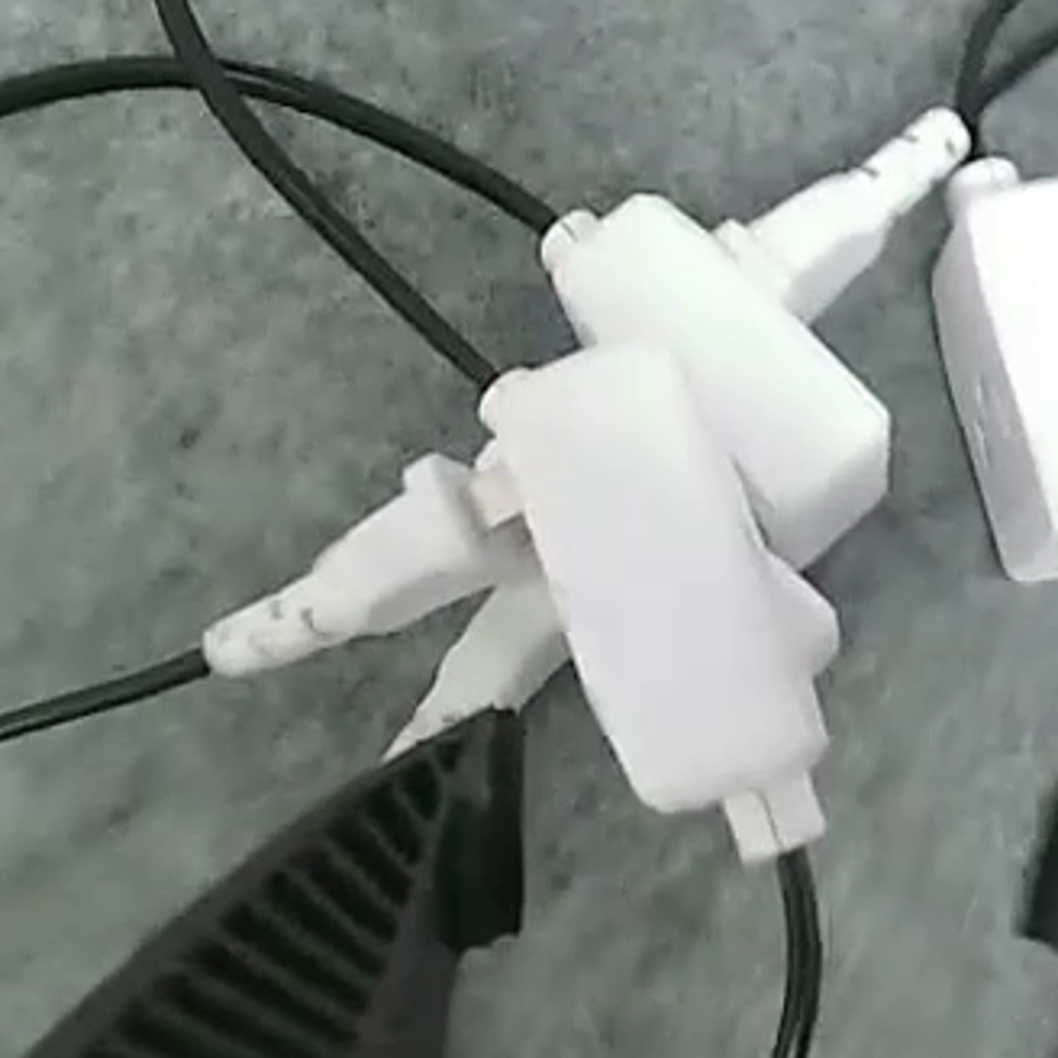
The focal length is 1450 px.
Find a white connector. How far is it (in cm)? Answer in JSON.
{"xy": [424, 553], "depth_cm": 16.6}
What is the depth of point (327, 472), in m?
0.21
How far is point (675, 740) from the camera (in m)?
0.15
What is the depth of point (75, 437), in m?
0.22
